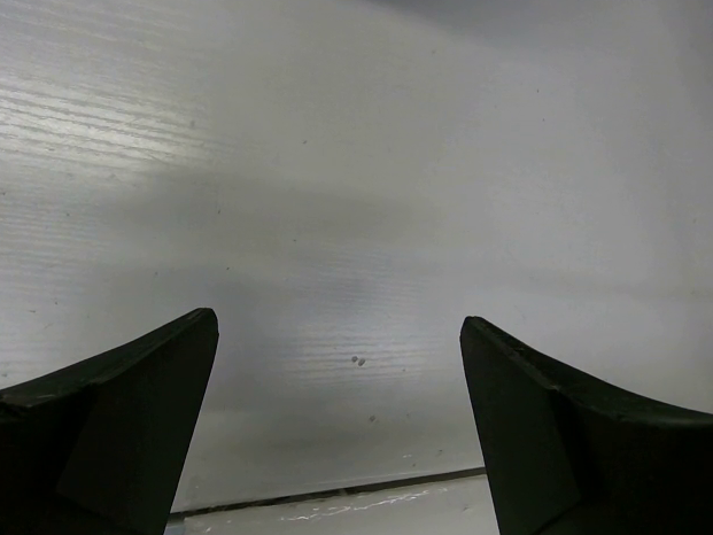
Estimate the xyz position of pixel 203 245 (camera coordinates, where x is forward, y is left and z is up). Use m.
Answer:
(0.217, 0.074, 0.011)

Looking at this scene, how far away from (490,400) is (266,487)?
185 millimetres

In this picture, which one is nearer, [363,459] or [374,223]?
[374,223]

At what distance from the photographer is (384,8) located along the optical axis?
232 millimetres

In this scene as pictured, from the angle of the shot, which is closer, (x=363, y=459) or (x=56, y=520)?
(x=56, y=520)

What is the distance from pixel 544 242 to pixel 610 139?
0.287 feet

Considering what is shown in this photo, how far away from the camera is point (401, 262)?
0.262 m

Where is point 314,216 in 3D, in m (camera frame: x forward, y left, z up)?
(0.237, 0.022, 0.027)

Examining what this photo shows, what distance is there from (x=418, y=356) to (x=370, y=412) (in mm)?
45

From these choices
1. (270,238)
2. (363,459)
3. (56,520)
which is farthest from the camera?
(363,459)

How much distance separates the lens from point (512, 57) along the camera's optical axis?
0.269 metres

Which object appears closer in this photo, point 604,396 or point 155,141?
point 604,396

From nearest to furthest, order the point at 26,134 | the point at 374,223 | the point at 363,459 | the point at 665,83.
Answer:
the point at 26,134
the point at 374,223
the point at 363,459
the point at 665,83

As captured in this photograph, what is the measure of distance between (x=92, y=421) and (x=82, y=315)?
0.471ft

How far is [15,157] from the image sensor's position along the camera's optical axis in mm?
182

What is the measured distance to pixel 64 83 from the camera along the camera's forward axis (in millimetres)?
185

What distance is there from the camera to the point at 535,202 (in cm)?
29.4

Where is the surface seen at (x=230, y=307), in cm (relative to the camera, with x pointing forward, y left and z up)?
(22.7, 6.4, -2.0)

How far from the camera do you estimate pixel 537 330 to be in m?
0.315

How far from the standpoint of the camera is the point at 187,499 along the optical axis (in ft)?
0.774

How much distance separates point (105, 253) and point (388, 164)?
14.8 cm

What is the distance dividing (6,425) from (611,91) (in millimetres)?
357

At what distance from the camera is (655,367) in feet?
1.240
